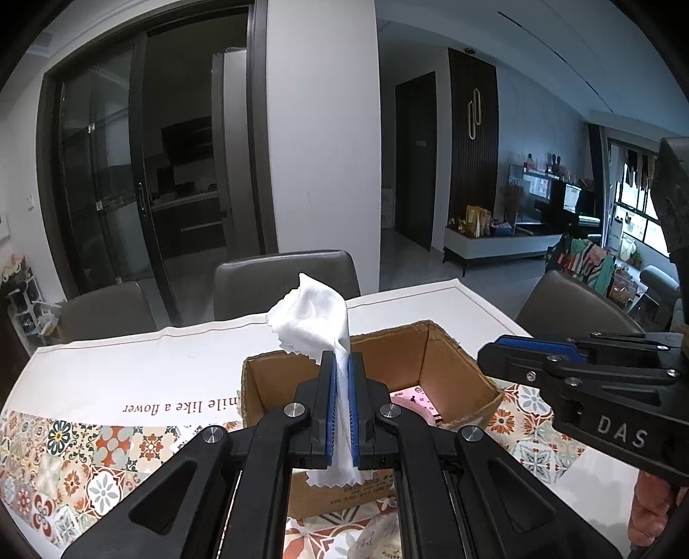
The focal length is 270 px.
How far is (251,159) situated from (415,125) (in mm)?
2330

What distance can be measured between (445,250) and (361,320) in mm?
2284

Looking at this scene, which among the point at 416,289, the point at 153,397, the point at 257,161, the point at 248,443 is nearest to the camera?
the point at 248,443

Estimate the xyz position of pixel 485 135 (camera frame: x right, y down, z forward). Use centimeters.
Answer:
(146.6, -160.4, 205.4)

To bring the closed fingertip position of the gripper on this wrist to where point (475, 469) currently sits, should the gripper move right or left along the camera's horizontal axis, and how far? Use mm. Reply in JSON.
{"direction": "right", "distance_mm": 34}

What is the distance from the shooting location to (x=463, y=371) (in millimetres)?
262

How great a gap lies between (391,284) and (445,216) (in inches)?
38.21

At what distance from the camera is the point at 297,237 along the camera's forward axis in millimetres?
1384

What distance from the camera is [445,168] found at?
2.283m

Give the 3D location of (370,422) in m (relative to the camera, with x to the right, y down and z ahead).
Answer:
(0.009, 0.040, 0.073)

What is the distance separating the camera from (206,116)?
235.0cm

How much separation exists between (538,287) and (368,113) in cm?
115.8

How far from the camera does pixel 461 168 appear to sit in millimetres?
2203

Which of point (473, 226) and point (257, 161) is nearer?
point (257, 161)

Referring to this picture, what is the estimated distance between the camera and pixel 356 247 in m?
1.505

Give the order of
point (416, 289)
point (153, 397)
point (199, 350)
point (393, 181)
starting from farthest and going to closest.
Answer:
1. point (393, 181)
2. point (416, 289)
3. point (199, 350)
4. point (153, 397)

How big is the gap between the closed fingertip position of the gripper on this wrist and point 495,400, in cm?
16.8

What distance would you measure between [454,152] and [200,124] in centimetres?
288.2

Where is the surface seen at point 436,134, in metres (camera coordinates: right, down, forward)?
(0.985, -1.640, 2.272)

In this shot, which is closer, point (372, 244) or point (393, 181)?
point (372, 244)

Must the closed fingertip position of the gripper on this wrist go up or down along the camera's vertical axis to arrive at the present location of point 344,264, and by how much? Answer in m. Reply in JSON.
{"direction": "up", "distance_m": 0.105}

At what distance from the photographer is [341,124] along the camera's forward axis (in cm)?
114.6

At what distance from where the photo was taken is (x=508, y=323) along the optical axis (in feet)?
1.742

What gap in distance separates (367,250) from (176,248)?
2642 mm

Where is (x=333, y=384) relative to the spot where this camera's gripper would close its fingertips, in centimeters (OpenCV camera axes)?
(-0.3, -0.1, -3.7)

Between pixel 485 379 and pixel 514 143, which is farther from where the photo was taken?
pixel 514 143

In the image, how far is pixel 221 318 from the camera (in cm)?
61.0
